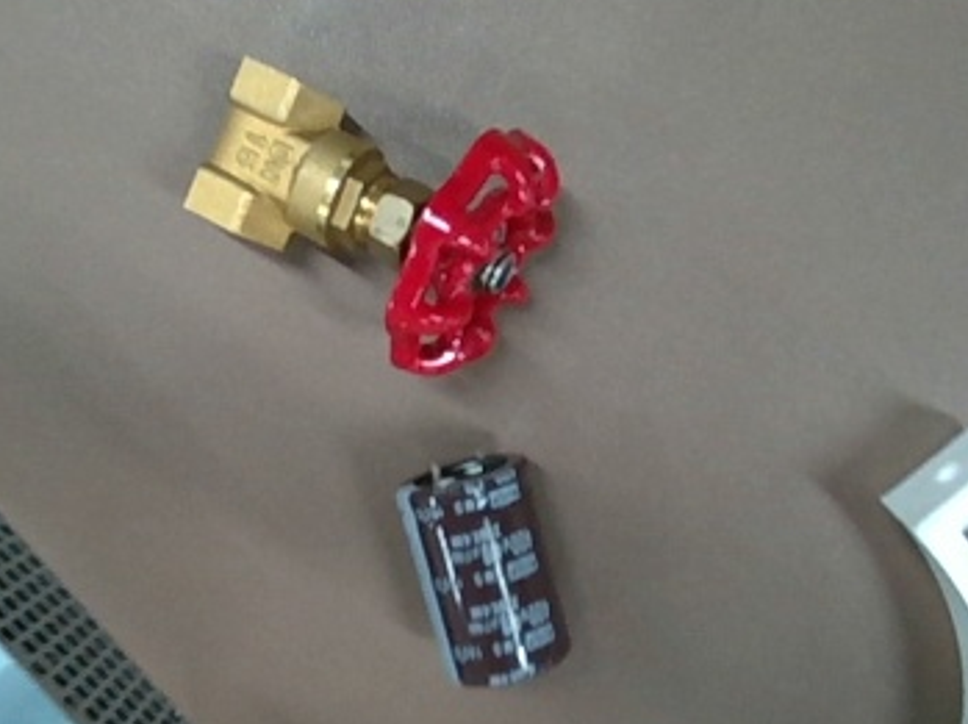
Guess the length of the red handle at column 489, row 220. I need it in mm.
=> 49 mm.
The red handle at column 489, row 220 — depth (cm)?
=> 20.3 cm.
